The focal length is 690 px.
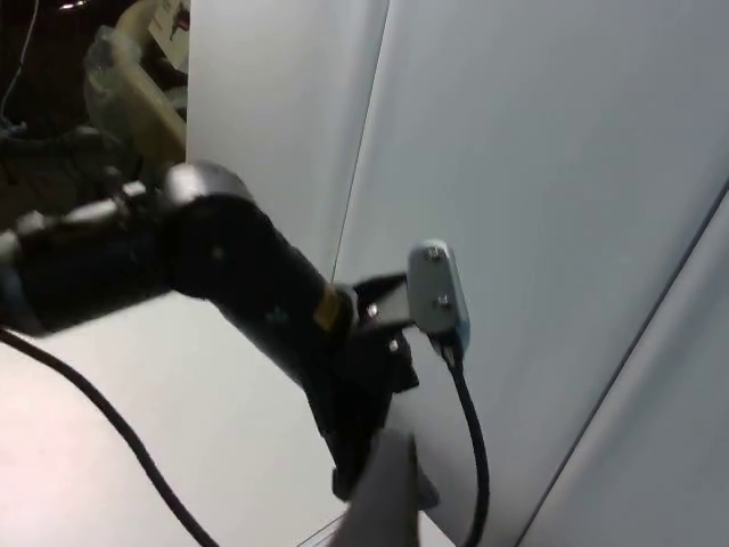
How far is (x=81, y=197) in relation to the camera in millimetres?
2486

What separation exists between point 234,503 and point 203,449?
0.266ft

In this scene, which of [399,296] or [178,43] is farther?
[178,43]

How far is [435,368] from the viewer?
33.27 inches

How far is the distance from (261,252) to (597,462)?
0.50 metres

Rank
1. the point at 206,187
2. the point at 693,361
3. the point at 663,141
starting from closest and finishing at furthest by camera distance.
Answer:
the point at 206,187 < the point at 663,141 < the point at 693,361

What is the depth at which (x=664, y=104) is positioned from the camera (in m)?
0.53

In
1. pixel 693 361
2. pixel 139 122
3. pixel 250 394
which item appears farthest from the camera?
pixel 139 122

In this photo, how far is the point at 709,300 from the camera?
1.815ft

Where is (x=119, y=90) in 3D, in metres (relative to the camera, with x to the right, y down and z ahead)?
(-0.666, -0.554, 1.910)

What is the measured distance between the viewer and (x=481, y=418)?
0.81 metres

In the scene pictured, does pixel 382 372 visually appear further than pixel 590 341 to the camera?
No

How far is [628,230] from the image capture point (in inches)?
23.11

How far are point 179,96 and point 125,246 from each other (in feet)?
5.71

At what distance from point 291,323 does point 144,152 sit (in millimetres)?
1805

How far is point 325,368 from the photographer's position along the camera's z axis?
1.248ft

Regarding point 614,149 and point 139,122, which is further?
point 139,122

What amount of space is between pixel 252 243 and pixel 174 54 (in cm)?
177.3

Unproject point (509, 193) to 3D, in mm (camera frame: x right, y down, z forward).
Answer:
(141, -97, 670)

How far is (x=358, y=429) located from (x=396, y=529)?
13.27 inches

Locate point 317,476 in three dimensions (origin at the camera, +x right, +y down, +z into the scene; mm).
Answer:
(-55, 219, 830)

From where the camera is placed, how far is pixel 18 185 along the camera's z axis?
2.47 meters

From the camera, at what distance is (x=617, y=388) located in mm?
646
